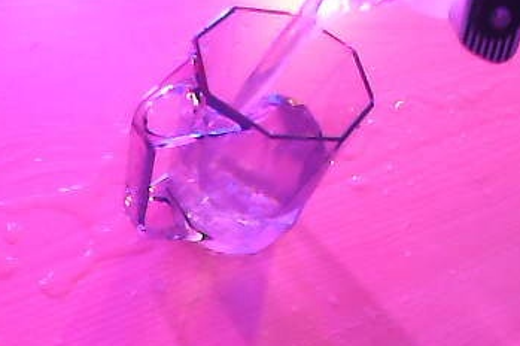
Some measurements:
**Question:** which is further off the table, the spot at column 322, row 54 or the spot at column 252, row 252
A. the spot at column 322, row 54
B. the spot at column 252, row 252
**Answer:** A. the spot at column 322, row 54

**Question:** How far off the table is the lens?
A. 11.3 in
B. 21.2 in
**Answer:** A. 11.3 in

